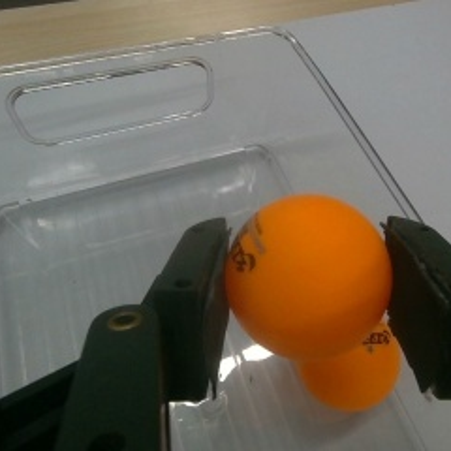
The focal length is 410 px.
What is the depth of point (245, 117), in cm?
25.9
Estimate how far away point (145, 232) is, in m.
0.212
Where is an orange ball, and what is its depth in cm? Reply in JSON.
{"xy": [307, 262], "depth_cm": 7.4}
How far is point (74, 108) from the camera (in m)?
0.250
